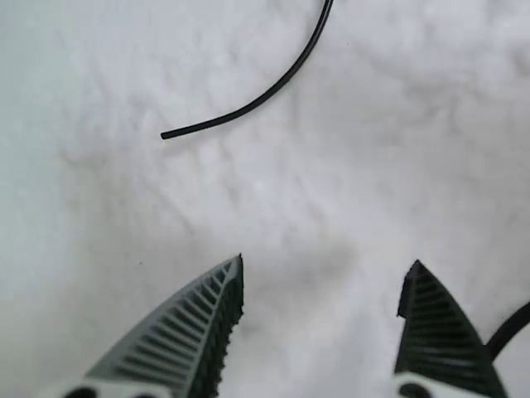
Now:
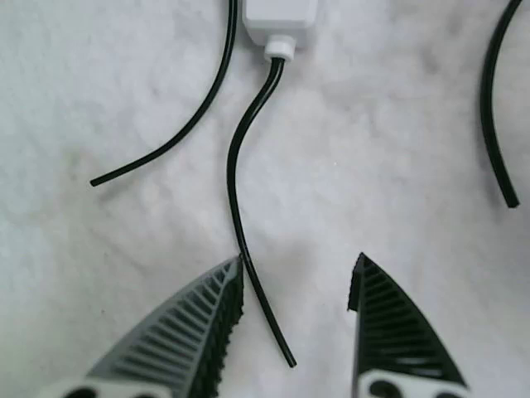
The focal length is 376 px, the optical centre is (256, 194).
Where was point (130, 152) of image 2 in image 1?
[200, 114]
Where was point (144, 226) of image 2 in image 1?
[201, 189]
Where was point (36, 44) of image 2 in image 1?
out of view
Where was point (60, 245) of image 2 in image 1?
[112, 194]
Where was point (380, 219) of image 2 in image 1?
[445, 219]
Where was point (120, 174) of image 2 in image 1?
[188, 133]
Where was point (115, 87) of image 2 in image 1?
[197, 48]
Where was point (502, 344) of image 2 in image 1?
out of view
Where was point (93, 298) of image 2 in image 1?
[135, 252]
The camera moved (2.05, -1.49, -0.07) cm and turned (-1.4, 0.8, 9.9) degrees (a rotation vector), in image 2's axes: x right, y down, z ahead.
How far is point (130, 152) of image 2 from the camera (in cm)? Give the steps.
Same point in image 1: (200, 114)
Lens distortion: small
Without the rotation = (200, 114) rotated by (1.4, -0.8, -9.9) degrees = (181, 116)
Disparity in x = 181 - 130 = 51 px
Pixels from centre = 181 - 256 = -75 px
Depth = (focal length * move right - pixels from centre * move ahead) / disparity = (376 * 2.05 - (-75) * (-0.07)) / 51 = (770.8 - 5.25) / 51 = 765.55 / 51 = 15.0 cm
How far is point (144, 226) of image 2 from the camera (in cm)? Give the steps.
Same point in image 1: (201, 189)
Lens distortion: small
Without the rotation = (201, 189) rotated by (1.4, -0.8, -9.9) degrees = (195, 190)
Disparity in x = 195 - 144 = 51 px
Pixels from centre = 195 - 256 = -61 px
Depth = (focal length * move right - pixels from centre * move ahead) / disparity = (376 * 2.05 - (-61) * (-0.07)) / 51 = (770.8 - 4.27) / 51 = 766.53 / 51 = 15.0 cm
